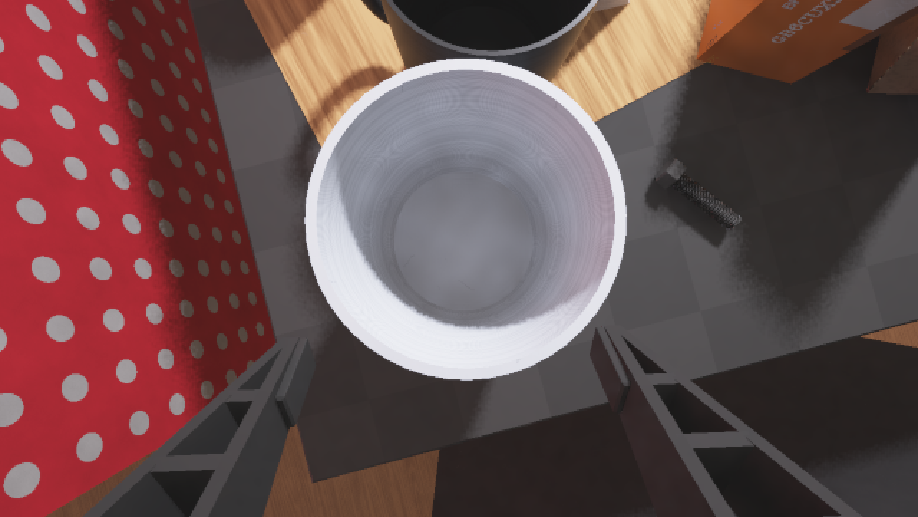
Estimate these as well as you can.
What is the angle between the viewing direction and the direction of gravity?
around 1°

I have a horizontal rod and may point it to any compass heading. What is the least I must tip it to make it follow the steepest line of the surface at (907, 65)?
around 90°

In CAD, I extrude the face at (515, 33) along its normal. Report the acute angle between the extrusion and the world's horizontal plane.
around 90°

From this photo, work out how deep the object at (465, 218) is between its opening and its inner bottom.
around 0.111 m

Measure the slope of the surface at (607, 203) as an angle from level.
around 87°

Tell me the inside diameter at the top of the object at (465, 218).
around 0.090 m

